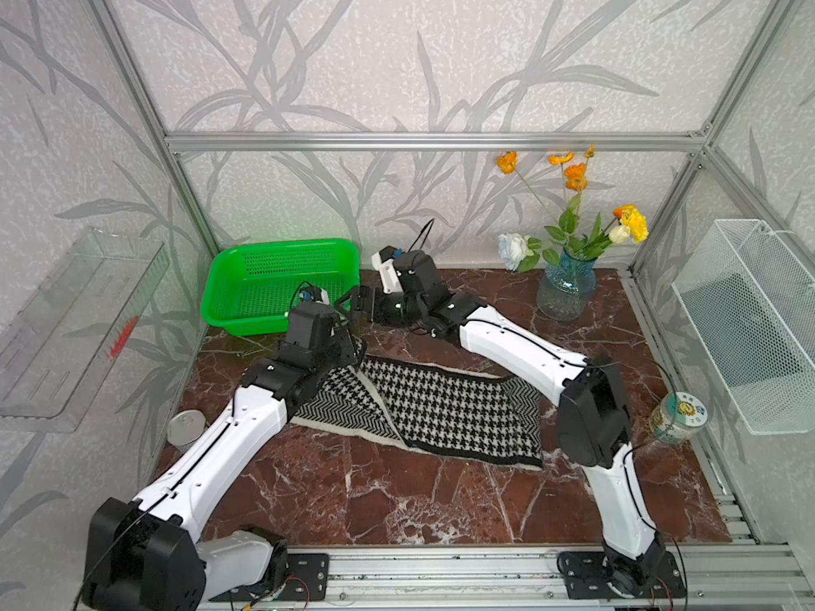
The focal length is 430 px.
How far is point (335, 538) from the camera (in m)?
0.796
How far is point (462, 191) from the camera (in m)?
1.096
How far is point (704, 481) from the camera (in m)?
0.865
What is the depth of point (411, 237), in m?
1.212
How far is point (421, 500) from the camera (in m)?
0.837
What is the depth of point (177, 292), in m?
1.065
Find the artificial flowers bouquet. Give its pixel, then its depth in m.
(572, 232), 0.941 m
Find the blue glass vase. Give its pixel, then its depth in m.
(565, 288), 1.035 m
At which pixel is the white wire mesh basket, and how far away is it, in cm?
(728, 287), 94.4 cm
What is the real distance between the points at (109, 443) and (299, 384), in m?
0.513
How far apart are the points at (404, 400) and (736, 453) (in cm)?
70.5
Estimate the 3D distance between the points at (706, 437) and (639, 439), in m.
0.180
